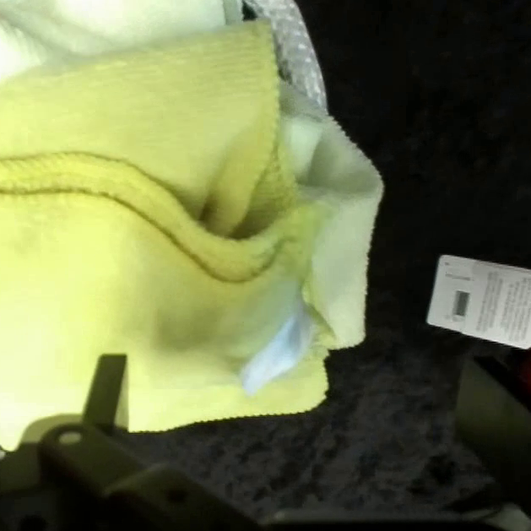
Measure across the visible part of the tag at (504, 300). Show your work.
Actual size ≈ 3.2 cm
Edges: (496, 342), (512, 267)
Size in pixels = √((512 − 496)² + (342 − 267)²) = 77 px
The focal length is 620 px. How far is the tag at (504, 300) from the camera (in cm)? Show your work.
Distance = focal length × actual size / size in pixels = 620 × 3.2 / 77 = 25.8 cm
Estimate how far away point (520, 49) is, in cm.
22.9
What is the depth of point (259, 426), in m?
0.304
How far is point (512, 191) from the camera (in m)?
0.251
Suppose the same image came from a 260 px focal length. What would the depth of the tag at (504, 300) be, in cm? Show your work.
Distance = focal length × actual size / size in pixels = 260 × 3.2 / 77 = 10.8 cm
